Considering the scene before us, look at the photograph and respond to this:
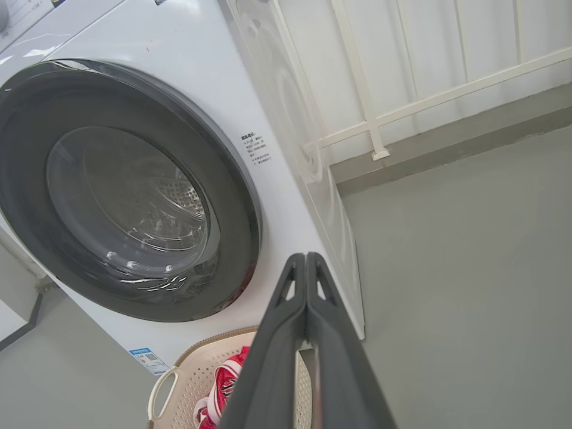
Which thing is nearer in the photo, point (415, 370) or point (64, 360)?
point (415, 370)

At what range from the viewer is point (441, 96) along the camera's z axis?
122.0 centimetres

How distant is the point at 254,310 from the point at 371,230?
56.3cm

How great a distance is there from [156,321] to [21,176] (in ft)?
1.183

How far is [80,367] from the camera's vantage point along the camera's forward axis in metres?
1.029

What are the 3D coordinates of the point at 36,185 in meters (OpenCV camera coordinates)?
(-0.439, -0.052, 0.521)

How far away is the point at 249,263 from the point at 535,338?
527mm

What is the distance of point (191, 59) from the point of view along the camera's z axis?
0.399 metres

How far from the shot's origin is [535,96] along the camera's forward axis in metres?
1.206

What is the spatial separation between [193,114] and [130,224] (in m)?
0.326

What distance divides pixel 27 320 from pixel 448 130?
91.23 inches

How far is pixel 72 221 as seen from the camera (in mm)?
578

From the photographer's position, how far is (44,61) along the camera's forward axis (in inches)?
16.00

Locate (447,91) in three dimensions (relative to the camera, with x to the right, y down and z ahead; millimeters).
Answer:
(665, -507, 1216)

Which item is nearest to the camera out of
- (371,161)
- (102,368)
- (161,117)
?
(161,117)

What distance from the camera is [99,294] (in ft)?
1.978

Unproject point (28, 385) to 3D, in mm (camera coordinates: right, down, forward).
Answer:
(-1003, 664, 1076)

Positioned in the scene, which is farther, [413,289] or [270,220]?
[413,289]

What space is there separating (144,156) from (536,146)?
1.248 meters

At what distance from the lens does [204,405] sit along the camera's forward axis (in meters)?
0.575

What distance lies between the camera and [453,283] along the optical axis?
66.5 centimetres

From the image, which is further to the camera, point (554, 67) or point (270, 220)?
point (554, 67)

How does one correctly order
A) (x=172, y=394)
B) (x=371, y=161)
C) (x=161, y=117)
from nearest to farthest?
(x=161, y=117), (x=172, y=394), (x=371, y=161)
